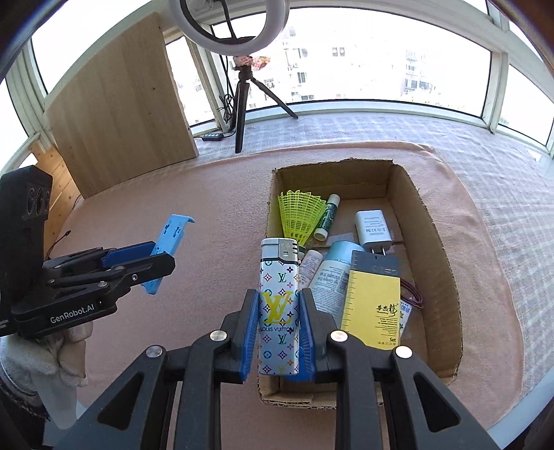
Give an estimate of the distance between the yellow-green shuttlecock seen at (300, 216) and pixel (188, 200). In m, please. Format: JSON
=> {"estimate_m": 0.240}
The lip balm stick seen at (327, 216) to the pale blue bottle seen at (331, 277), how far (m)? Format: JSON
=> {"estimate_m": 0.086}
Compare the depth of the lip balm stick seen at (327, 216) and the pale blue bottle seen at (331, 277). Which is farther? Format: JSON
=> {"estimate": "lip balm stick"}
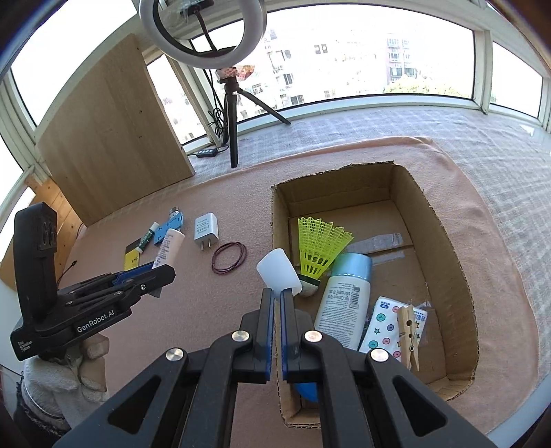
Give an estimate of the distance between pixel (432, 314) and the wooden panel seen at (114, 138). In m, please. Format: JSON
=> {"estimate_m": 0.695}
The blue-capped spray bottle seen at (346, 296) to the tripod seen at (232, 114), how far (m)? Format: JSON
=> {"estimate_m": 0.399}
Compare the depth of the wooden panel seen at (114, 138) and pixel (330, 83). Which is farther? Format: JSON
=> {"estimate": "pixel (330, 83)"}
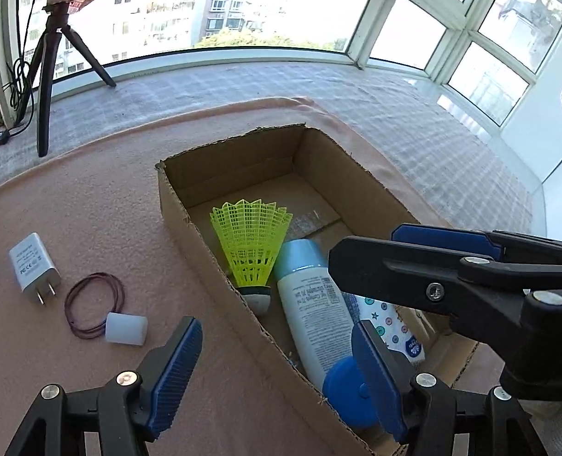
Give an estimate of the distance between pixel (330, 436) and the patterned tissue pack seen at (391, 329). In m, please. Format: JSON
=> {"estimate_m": 0.091}
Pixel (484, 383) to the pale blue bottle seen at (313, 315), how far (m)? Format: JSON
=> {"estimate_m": 0.235}
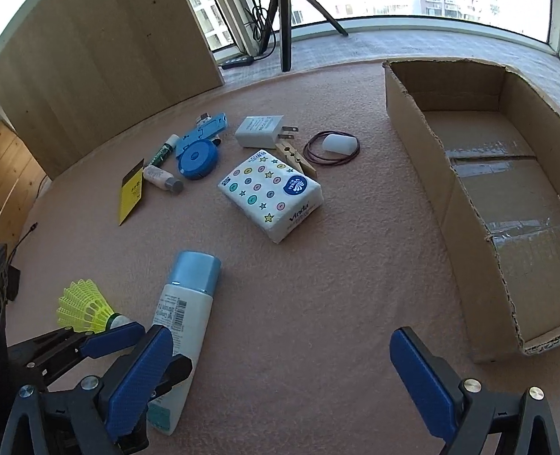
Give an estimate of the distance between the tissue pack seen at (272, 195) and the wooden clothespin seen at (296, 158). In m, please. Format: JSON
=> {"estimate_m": 0.058}
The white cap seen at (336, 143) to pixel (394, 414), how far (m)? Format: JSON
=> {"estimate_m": 0.226}
